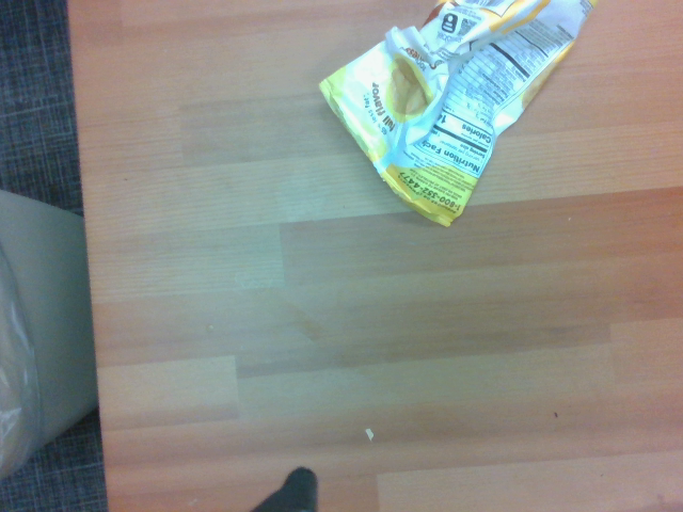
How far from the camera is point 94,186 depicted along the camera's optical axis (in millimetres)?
441

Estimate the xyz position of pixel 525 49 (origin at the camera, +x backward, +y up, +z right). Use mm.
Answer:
(-405, 125, 113)

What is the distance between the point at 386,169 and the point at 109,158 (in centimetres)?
19.3

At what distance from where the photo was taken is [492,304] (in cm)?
43.4

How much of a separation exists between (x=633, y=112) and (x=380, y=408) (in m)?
0.26

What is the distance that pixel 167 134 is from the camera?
0.45m

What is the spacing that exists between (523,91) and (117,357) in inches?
12.52

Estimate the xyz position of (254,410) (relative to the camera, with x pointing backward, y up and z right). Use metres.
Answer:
(-0.433, -0.107, -0.059)

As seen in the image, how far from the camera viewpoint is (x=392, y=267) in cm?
43.5

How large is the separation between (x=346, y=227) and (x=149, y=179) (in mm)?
137

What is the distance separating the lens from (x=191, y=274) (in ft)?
1.44

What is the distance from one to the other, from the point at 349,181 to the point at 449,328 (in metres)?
0.12

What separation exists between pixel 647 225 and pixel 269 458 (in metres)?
0.29

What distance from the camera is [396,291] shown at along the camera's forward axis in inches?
17.11

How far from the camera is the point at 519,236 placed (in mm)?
436

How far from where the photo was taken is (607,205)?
435 millimetres

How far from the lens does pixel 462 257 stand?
0.43 meters

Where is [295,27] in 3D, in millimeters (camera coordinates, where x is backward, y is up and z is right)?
(-447, 153, -33)
